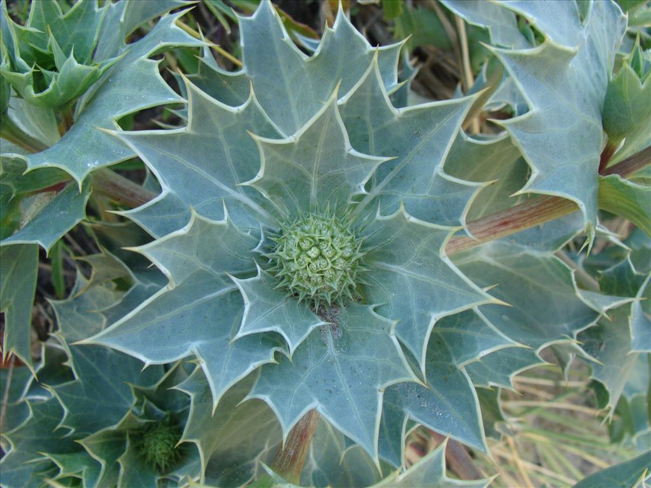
Q1. Am I right that the overlapping leaf at (195, 305) is wider than 7 cm? True or false?
A1. False.

Q2. Camera-wise, the small green bud at (160, 444) or the blue-green leaf at (337, 376), which is closer?
A2. The blue-green leaf, by the look of it.

Q3. Any idea how wide the thick stem at (512, 221) is, in cm?
A3. I'd say 0.6 cm.

Q4. Ignore everything else; how wide is the small green bud at (160, 444), in cm?
A4. Looks like 1.1 cm.

